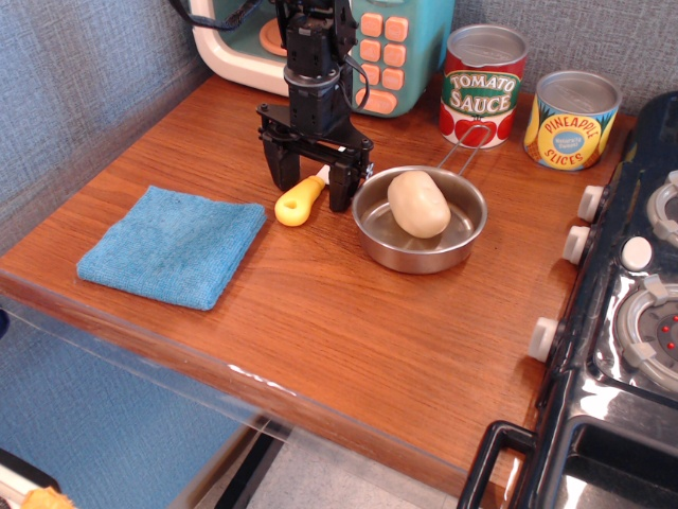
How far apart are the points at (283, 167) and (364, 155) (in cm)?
8.1
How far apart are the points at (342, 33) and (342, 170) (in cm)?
9.7
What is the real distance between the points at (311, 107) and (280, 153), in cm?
6.1
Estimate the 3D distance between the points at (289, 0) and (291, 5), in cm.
4.0
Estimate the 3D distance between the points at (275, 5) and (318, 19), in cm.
3.1
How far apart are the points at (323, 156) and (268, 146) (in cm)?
4.6
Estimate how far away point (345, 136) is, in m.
0.475
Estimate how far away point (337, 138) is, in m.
0.473
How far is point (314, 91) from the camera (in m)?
0.451
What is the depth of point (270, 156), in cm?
51.0
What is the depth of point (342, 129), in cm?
48.1
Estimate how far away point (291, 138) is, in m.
0.505
